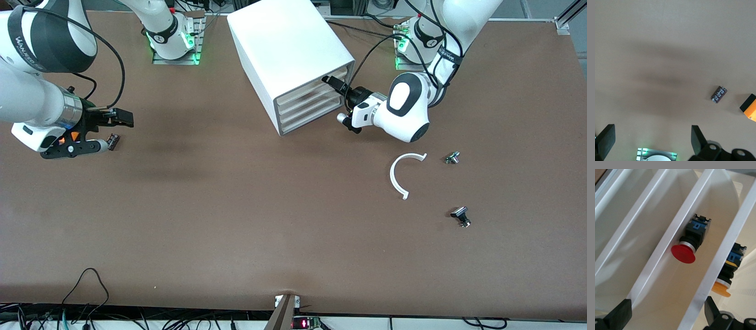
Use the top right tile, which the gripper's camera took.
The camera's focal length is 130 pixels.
What is the maximum extent of the small dark cylinder seen at (719, 94), in cm? Just the number. 6.3
From this vantage point, how far off is the small dark cylinder seen at (719, 94), in cm? Just the number. 47.6
